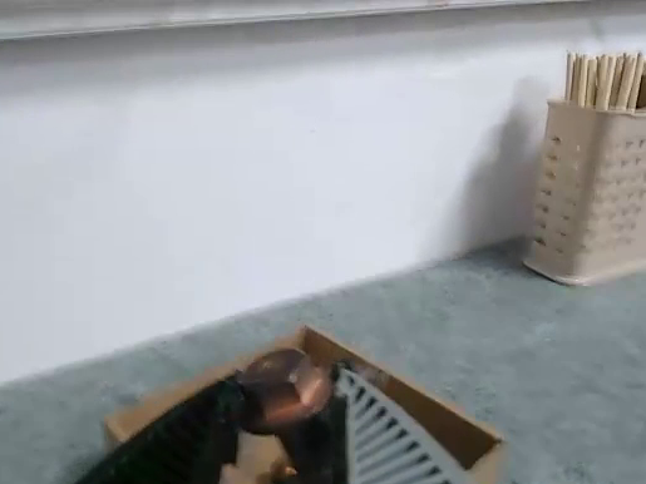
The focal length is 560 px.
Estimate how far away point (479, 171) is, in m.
0.60
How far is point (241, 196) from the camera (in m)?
0.47
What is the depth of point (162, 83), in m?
0.41
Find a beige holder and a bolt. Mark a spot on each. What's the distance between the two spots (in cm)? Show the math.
Beige holder: at (614, 164), depth ≈ 50.6 cm
Bolt: at (277, 393), depth ≈ 11.1 cm
Gap in the image plane ≈ 33.3 cm
Depth gap = 50.6 - 11.1 = 39.5 cm
Distance = √(gap in the image plane² + depth gap²) = √(33.3² + 39.5²) = 51.7 cm
